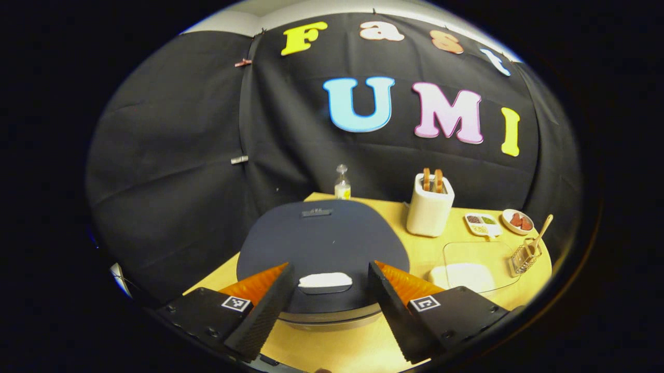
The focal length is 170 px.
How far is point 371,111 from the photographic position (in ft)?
2.061

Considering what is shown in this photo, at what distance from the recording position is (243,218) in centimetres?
85.4

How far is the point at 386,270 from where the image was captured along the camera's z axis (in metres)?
0.120

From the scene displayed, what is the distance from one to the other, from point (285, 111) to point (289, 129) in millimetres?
115

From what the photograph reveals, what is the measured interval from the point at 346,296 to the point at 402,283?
0.197 ft

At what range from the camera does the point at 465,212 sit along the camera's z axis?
536 mm

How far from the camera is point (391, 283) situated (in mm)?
96

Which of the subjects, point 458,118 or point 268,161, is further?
point 268,161

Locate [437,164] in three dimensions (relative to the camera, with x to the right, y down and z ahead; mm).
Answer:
(473, -128, 620)

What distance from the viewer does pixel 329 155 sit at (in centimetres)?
74.5

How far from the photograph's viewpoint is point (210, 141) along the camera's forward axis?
61.9 cm

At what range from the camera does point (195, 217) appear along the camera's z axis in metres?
0.581

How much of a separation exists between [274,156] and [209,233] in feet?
1.906

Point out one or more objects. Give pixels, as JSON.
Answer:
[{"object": "pale button", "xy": [326, 280]}, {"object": "rice cooker", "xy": [321, 243]}]

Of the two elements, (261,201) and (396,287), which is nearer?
(396,287)

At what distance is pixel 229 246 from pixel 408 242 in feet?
2.914

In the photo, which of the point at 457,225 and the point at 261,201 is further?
the point at 261,201

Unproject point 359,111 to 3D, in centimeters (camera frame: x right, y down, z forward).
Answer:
(12.5, -39.1, 64.2)
